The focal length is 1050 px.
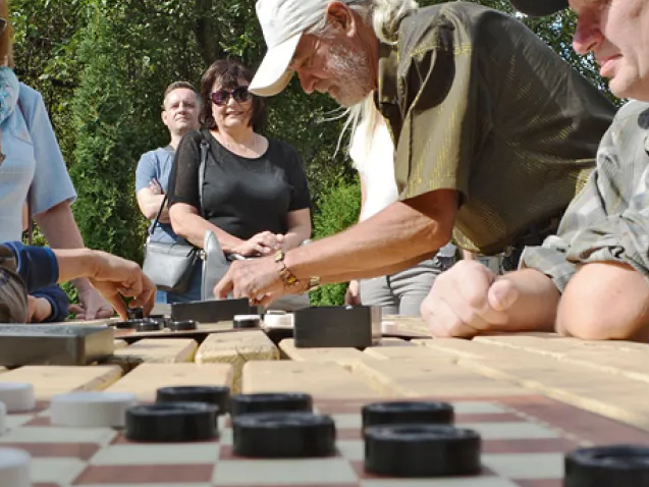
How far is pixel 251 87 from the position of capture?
4189 millimetres

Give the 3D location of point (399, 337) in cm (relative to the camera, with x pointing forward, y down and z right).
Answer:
(239, 21, 17)

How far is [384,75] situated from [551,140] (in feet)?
1.88

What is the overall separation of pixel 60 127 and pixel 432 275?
15.0m

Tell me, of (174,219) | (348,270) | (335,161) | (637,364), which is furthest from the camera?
(335,161)

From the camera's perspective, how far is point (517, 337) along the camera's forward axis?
2.18m

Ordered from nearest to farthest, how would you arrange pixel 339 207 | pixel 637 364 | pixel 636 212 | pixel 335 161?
pixel 637 364 → pixel 636 212 → pixel 339 207 → pixel 335 161

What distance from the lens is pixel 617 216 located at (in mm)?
2258

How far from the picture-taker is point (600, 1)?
272 centimetres

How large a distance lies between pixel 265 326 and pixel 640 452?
189cm

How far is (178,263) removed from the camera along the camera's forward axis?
18.4 feet

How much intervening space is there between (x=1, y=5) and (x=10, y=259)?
1.61 metres

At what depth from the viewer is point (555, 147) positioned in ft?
10.8

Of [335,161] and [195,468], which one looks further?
[335,161]

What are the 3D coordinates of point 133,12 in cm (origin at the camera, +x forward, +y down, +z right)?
(1538, -340, -281)

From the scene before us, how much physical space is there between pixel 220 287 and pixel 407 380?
258 centimetres

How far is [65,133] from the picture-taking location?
751 inches

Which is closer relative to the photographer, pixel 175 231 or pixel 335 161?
pixel 175 231

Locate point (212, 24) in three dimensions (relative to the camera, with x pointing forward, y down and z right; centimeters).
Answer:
(1544, -322, -165)

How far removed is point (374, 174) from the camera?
4.53 metres

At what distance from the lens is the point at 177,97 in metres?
6.68

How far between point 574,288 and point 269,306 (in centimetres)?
232

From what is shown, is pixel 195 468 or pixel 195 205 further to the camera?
pixel 195 205
